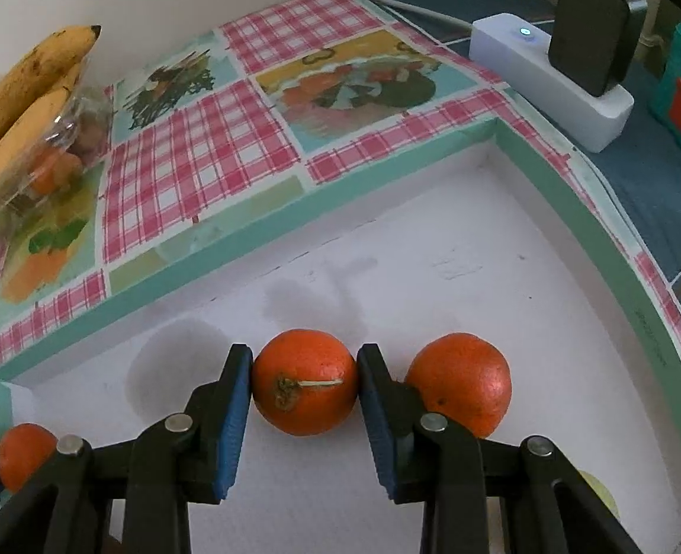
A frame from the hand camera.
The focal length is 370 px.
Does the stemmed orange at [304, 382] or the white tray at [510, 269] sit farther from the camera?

the white tray

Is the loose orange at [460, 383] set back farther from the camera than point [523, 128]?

no

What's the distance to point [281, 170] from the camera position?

6.9 inches

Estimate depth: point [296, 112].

7.7 inches

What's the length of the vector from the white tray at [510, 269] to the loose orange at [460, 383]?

2.5 inches

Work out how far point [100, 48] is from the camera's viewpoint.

9.8 inches

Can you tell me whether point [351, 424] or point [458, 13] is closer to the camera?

point [351, 424]

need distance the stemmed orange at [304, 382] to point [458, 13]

12.5 inches

